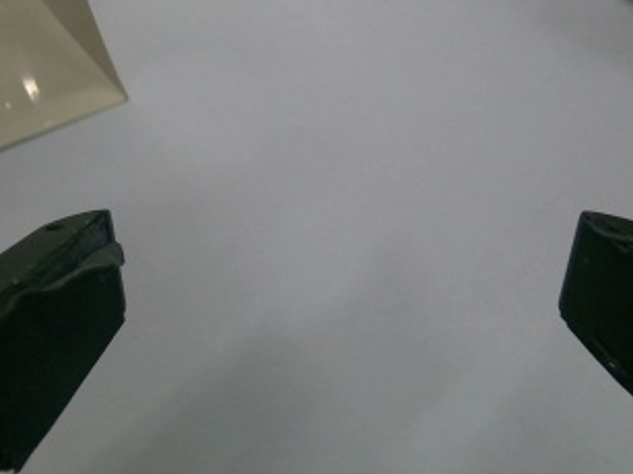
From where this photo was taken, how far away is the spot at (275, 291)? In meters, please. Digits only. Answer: 0.154
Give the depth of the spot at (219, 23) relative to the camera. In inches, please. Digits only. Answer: 9.4
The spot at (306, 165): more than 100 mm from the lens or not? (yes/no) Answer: yes
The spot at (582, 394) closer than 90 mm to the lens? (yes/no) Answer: no
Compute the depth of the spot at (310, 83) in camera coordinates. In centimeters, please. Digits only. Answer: 21.9
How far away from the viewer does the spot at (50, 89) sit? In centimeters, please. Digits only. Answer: 19.4
